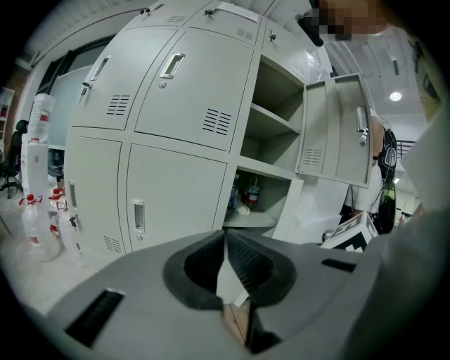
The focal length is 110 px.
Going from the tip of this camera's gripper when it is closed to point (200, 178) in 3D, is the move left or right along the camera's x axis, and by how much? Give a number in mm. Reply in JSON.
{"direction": "left", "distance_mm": 79}

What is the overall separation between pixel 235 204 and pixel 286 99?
67.8cm

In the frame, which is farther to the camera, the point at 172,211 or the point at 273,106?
the point at 273,106

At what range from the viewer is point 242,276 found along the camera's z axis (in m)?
0.078

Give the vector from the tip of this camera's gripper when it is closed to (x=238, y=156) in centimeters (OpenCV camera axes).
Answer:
(2.5, -11.8, 18.4)

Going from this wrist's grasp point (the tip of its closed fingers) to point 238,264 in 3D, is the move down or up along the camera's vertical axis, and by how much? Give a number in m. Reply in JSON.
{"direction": "down", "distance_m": 0.030}

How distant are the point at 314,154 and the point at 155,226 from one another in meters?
0.578

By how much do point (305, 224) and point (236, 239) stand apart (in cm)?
45.0

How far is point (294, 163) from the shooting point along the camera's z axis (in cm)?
43.8

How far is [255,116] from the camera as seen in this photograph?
0.394 metres

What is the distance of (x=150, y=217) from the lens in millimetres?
253

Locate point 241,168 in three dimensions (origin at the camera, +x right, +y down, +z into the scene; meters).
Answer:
(0.042, -0.033, 0.318)

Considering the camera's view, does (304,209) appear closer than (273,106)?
Yes

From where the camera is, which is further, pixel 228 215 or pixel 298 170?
pixel 228 215

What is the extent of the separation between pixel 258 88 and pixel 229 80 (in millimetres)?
353

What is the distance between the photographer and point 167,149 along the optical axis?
241 millimetres

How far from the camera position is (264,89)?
469mm

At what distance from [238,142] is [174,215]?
27.3 cm

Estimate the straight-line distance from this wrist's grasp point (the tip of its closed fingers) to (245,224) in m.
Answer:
0.340

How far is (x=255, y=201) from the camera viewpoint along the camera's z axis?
23.79 inches

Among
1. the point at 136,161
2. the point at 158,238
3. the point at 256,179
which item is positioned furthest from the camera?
the point at 256,179

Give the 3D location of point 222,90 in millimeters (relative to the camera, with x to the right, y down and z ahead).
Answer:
(-12, -251, 248)

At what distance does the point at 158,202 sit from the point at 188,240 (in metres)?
0.228

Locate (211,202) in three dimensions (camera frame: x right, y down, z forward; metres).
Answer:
(-0.044, 0.065, 0.295)

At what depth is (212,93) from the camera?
0.244m

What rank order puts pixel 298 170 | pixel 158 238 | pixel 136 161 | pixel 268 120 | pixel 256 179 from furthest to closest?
pixel 256 179 → pixel 268 120 → pixel 298 170 → pixel 158 238 → pixel 136 161

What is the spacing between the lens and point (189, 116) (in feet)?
0.790
